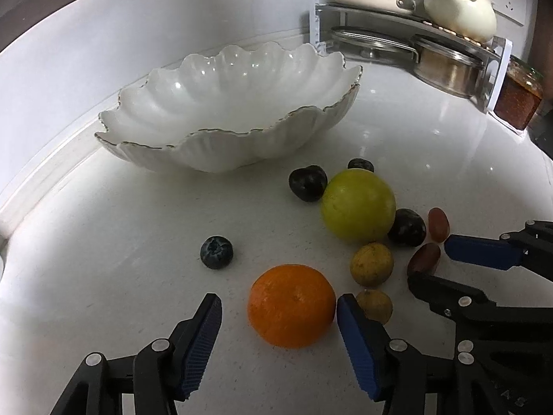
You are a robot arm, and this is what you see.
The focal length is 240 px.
How wide is the orange @ 291,300 from the gripper's point of view? In meters, please. A rough figure will do. Reply in plain English.
The width across the orange @ 291,300 works out to 0.04 m.

Which sits in front relative to the camera, the scalloped white bowl @ 236,108 or the orange @ 291,300? Reply in plain English.
Checking the scalloped white bowl @ 236,108 against the orange @ 291,300, the one with less depth is the orange.

